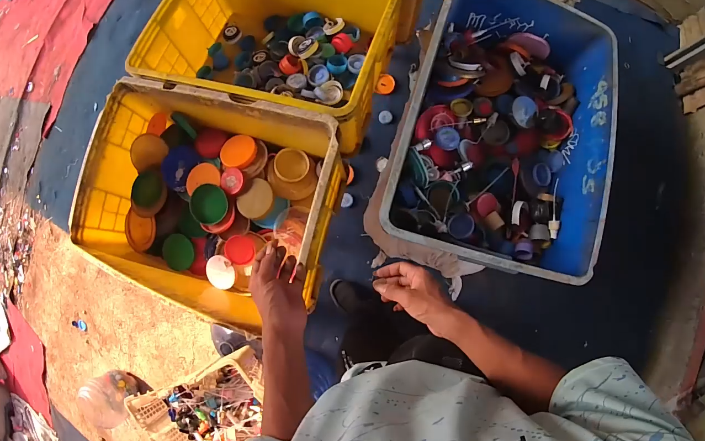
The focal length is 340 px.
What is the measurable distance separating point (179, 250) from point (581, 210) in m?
0.971

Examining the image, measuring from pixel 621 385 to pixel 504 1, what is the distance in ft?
2.729

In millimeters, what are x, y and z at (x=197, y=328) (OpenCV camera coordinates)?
(-756, 518, 1452)

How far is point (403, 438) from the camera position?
0.887 ft

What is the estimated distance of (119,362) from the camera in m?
1.496

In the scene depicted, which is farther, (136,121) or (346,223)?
(346,223)

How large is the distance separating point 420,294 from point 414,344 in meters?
0.102

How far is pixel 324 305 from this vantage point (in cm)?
135.2

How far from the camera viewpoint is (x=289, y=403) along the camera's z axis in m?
0.395

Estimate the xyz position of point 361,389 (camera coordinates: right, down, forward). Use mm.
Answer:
(5, 209, 382)

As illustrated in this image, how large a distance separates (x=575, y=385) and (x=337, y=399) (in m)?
0.286

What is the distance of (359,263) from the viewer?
135.3 centimetres

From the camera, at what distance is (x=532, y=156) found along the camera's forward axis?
29.96 inches

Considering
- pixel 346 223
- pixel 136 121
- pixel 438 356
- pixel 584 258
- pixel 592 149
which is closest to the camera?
pixel 438 356

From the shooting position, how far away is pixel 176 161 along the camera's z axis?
802mm

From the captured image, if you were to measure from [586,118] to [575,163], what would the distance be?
0.392ft

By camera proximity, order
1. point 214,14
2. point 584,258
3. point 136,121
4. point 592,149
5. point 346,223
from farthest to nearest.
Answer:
1. point 346,223
2. point 214,14
3. point 136,121
4. point 592,149
5. point 584,258

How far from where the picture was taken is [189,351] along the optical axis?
1.403 m

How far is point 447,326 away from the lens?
425mm

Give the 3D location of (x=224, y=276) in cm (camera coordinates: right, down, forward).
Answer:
(-32.3, 14.1, 79.9)

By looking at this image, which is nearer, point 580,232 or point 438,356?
point 438,356

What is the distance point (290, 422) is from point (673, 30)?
10.995 feet

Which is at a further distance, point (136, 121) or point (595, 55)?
point (136, 121)
